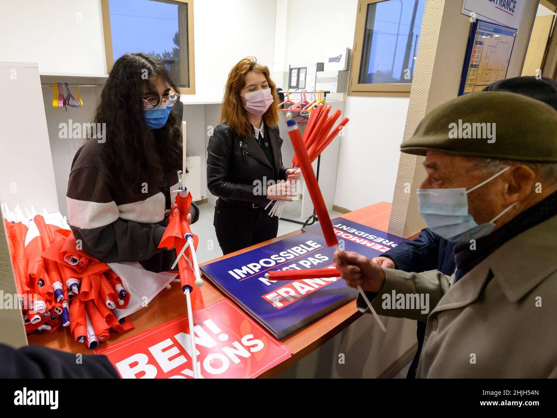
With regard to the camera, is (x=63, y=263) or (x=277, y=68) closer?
(x=63, y=263)

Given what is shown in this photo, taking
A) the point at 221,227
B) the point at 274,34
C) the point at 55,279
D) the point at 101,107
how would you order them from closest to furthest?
the point at 55,279, the point at 101,107, the point at 221,227, the point at 274,34

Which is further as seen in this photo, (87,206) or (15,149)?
(15,149)

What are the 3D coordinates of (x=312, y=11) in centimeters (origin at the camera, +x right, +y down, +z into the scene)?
(52, -303, 482)

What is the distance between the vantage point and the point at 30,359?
1.48 ft

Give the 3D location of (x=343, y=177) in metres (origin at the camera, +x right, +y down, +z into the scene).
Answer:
(1.02, -0.49, 4.92)

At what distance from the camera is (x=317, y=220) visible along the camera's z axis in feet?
15.5

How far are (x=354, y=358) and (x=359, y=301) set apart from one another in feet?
2.60

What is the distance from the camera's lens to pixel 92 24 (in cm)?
345

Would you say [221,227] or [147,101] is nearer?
[147,101]

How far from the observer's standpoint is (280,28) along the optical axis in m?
5.20

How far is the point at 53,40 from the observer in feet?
10.5

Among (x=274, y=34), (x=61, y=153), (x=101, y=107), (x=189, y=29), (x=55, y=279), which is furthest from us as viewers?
(x=274, y=34)

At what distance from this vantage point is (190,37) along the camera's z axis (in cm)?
425

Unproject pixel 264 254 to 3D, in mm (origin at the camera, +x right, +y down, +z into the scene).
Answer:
(-72, 227, 1564)

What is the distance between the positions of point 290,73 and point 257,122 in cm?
368

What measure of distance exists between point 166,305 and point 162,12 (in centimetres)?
418

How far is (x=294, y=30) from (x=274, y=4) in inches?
20.1

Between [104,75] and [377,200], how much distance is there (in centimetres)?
377

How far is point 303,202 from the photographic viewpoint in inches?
178

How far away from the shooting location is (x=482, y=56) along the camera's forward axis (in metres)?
1.86

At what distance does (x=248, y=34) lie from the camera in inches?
193

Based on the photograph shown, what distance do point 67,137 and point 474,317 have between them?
4.15 metres
